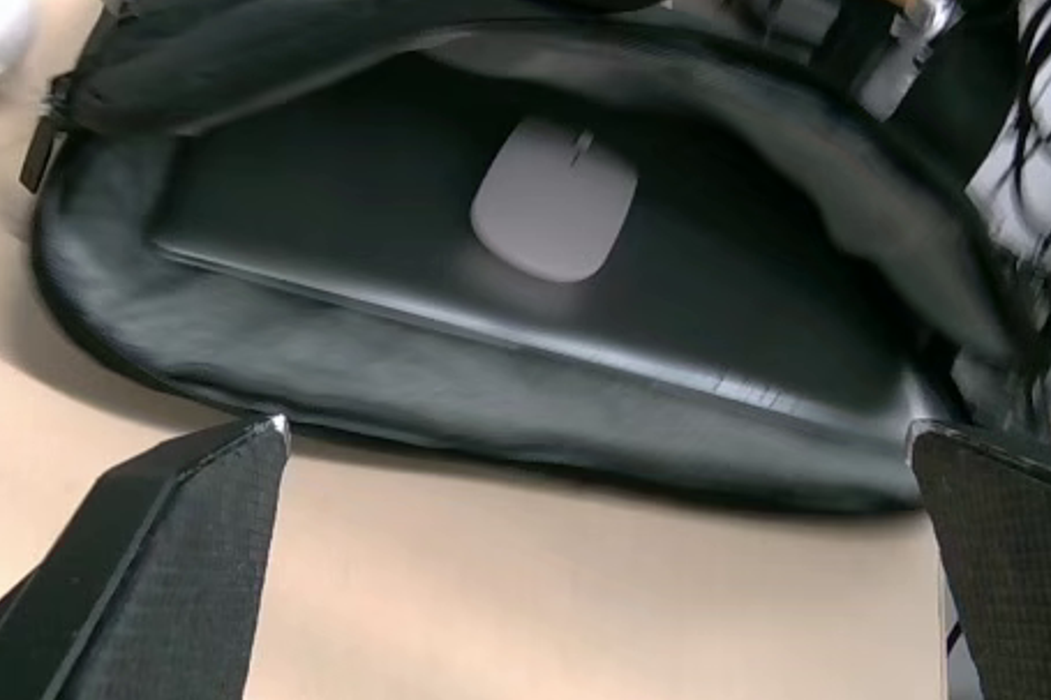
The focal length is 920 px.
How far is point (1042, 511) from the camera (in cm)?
7.8
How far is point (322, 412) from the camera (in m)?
0.27
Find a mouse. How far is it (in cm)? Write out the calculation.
Pixel: (555, 204)
Opposite edges: (487, 168), (618, 233)
Apparent size = sqrt((618 - 487)**2 + (233 - 168)**2) = 146 px
True size ~ 5.5 cm
Depth = focal length * true size / apparent size = 920 * 5.5 / 146 = 34.7 cm
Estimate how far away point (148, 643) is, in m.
0.07
